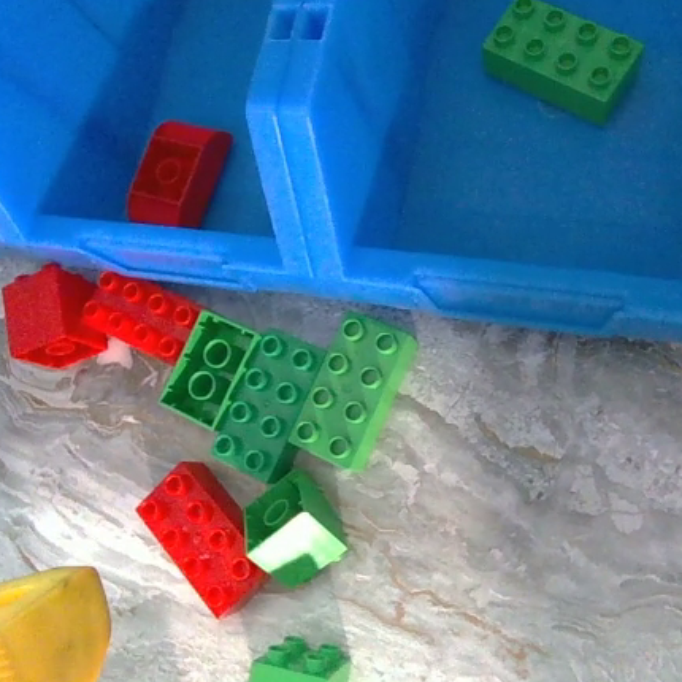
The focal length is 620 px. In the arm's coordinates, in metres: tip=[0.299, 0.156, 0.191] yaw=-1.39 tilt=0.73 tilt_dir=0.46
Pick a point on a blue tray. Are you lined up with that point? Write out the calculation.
Blue tray: at (519, 287)
Going straight down, the gripper lands at: (500, 546)
Gap right in the picture ≈ 0.017 m
Gap up in the picture ≈ 0.091 m
Picture right, in the arm's axes = (cos(yaw), sin(yaw)) = (cos(-1.39), sin(-1.39)) = (0.180, -0.984)
Picture up, in the arm's axes = (-sin(yaw), cos(yaw)) = (0.984, 0.180)
Move = gap right * picture right + gap up * picture up = 0.017 * (0.180, -0.984) + 0.091 * (0.984, 0.180) = (0.093, 0.000) m
New position = tip + move = (0.299, 0.156) + (0.093, 0.000) = (0.392, 0.156) m
Length of the move = sqrt(0.093^2 + 0.000^2) = 0.093 m
Lined up (within 0.02 m)? 0.093 >= 0.02, so no
